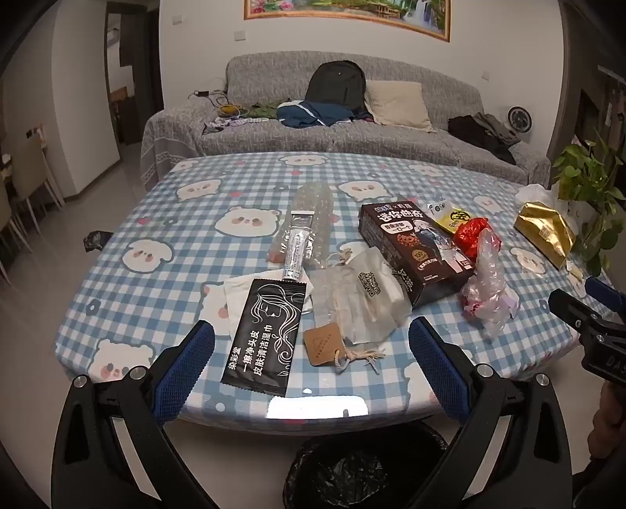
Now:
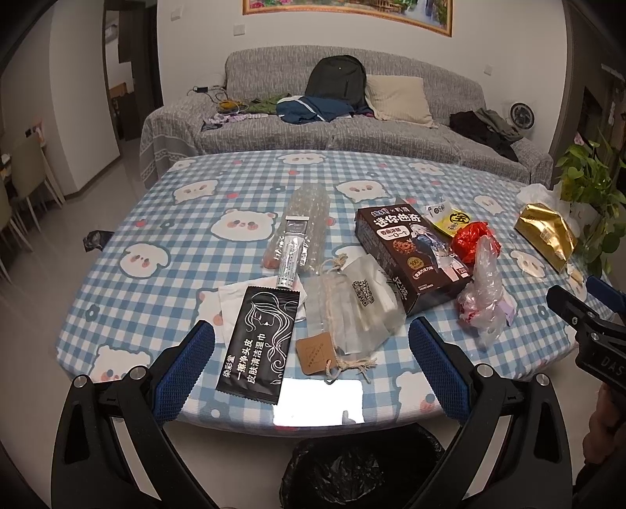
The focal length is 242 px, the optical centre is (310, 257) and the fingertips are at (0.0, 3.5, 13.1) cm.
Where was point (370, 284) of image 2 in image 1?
[376, 275]
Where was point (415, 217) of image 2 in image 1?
[418, 213]
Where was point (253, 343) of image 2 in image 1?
[259, 334]
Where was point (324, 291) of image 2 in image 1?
[331, 283]
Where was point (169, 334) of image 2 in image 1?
[172, 327]
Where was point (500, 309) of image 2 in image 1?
[504, 302]
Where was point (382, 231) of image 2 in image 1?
[386, 226]
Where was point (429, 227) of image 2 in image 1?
[431, 223]
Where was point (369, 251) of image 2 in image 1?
[373, 245]
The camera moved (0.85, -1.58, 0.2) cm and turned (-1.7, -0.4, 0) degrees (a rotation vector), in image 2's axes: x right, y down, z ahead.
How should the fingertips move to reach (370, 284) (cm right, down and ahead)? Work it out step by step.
Same point in image 1: (376, 275)
Lens distortion: small
With the camera's turn undone = (376, 275) rotated by (1.7, 0.4, 0) degrees = (378, 268)
Shift in y = 268 − 284 = -16 px
Pixels from centre = 268 − 257 = 11 px
Depth = (focal length × move down − pixels from centre × move ahead) ÷ shift = (242 × (-1.58) − 11 × 0.2) ÷ (-16) = (-382.36 − 2.2) ÷ (-16) = -384.56 ÷ (-16) = 24.0 cm
Right of the camera ≈ 6.1 cm
Down from the camera ≈ 2.8 cm
From the fingertips = (right, down, depth) − fingertips = (6.1, 2.8, 24.0) − (0.0, 3.5, 13.1) = (6.1, -0.7, 10.9) cm
Would closing now pinch that exact spot? no
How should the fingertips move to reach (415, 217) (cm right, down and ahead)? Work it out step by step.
Same point in image 1: (418, 213)
Lens distortion: too large to triangulate
Depth by eye ≈ 31.1 cm
Right of the camera ≈ 14.6 cm
Down from the camera ≈ -5.5 cm
From the fingertips = (right, down, depth) − fingertips = (14.6, -5.5, 31.1) − (0.0, 3.5, 13.1) = (14.6, -9.0, 18.0) cm
Would closing now pinch that exact spot? no
